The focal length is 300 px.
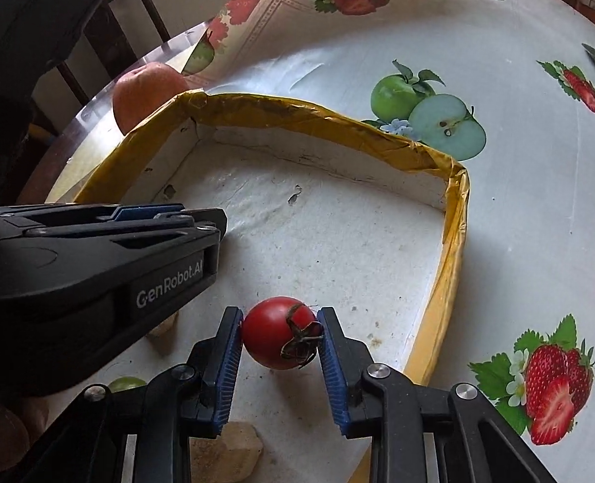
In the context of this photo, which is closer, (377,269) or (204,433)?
(204,433)

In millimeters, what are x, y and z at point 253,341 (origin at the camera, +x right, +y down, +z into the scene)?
(-16, 36, 104)

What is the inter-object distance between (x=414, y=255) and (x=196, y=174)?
0.146 metres

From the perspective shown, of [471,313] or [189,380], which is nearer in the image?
[189,380]

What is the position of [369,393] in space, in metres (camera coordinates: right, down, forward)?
(0.021, 0.042, 0.074)

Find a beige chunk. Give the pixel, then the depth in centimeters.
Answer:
(221, 453), 8.4 centimeters

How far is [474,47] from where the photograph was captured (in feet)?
0.621

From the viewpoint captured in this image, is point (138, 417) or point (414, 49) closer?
point (138, 417)

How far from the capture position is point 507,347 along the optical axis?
118 millimetres

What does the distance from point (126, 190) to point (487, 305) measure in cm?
22.1

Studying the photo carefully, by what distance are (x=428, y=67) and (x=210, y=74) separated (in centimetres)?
20.0

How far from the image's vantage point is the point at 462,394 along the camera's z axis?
0.214ft

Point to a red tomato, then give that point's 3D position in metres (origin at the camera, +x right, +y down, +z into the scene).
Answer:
(277,332), at (-0.007, 0.032, 0.101)

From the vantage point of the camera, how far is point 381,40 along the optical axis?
21.5 cm

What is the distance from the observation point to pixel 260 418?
119mm

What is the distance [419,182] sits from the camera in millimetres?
149

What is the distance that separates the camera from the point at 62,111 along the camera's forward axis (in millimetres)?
757

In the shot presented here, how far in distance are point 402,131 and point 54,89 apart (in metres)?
1.124

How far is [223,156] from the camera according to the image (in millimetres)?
194
